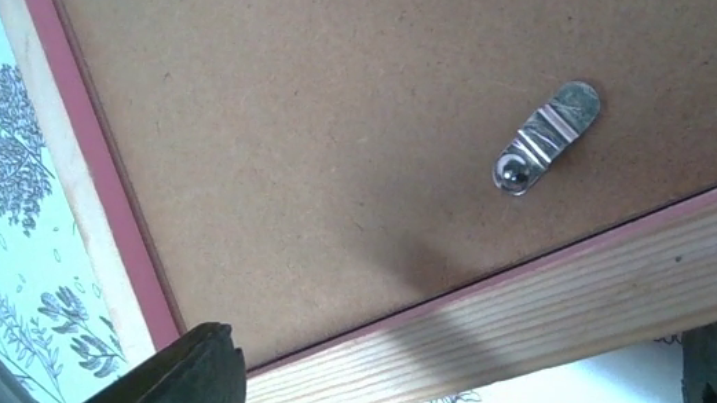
Prompt: So how far away from us is the small metal clip in this picture, in cm? A rough figure will do. Return JSON.
Response: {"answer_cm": 10}

